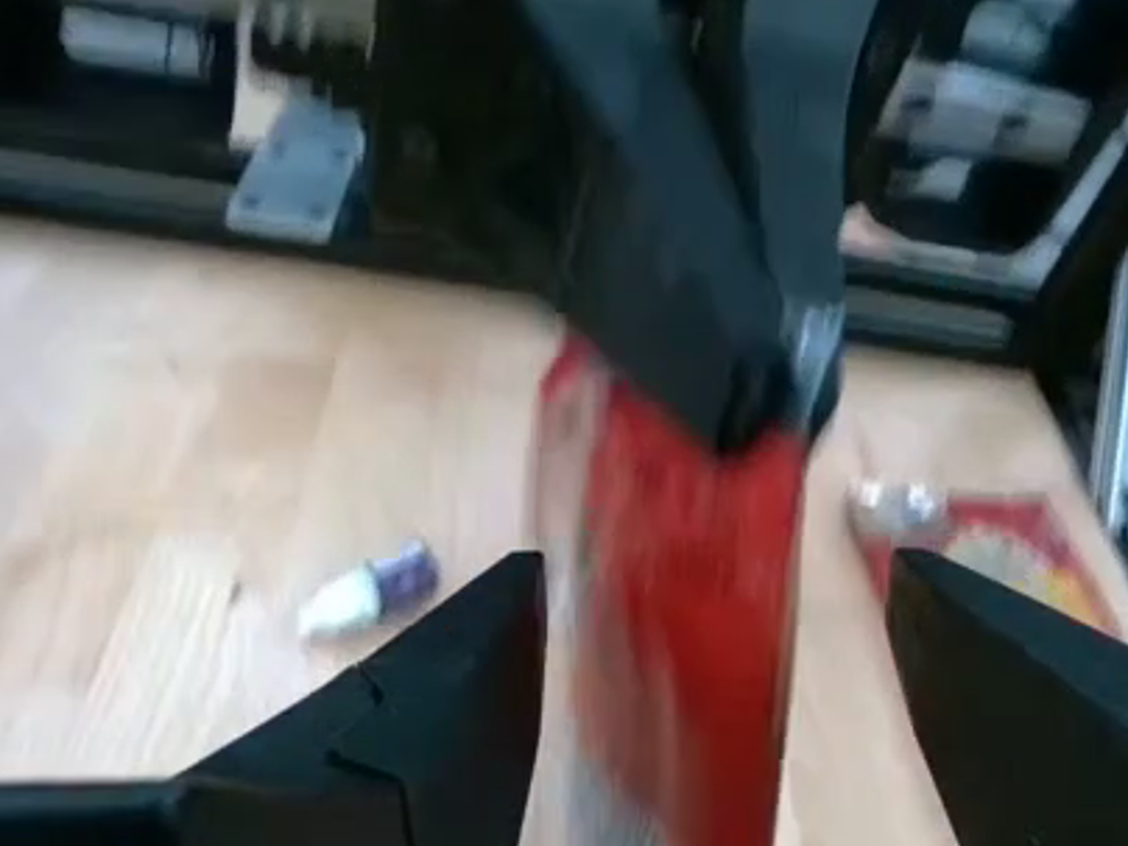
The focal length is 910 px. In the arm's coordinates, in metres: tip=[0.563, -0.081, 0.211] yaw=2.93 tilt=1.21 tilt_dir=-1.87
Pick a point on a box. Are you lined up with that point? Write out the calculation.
Box: at (674, 607)
Spot straight below the gripper: (713, 580)
Gap right in the image ≈ -0.009 m
Gap up in the image ≈ -0.016 m
Image right, in the arm's axes = (cos(yaw), sin(yaw)) = (cos(2.93), sin(2.93)) = (-0.978, 0.210)
Image up, in the arm's axes = (-sin(yaw), cos(yaw)) = (-0.210, -0.978)
Move = gap right · image right + gap up · image up = -0.009 · (-0.978, 0.210) + (-0.016) · (-0.210, -0.978) = (0.012, 0.014) m
Goal = tip + move = (0.563, -0.081) + (0.012, 0.014) = (0.575, -0.067) m
Distance to move = √(0.012² + 0.014²) = 0.018 m
Lined up (within 0.02 m)? 0.018 < 0.02, so yes
